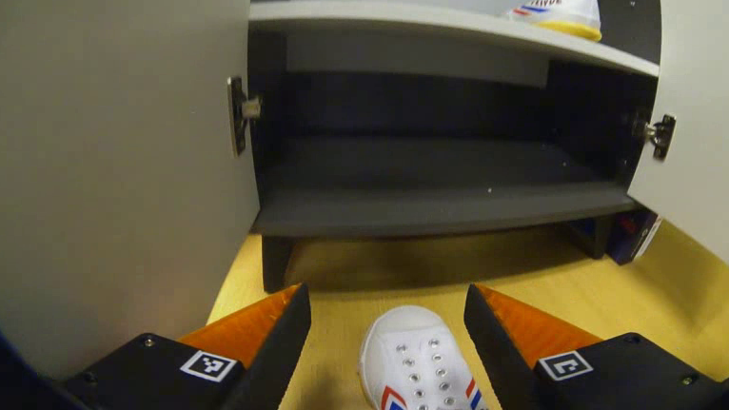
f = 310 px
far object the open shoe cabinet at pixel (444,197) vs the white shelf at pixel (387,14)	The open shoe cabinet.
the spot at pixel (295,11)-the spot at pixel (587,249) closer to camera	The spot at pixel (295,11).
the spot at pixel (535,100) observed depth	45.1 cm.
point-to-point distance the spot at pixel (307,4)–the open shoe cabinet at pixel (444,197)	22.9 cm.
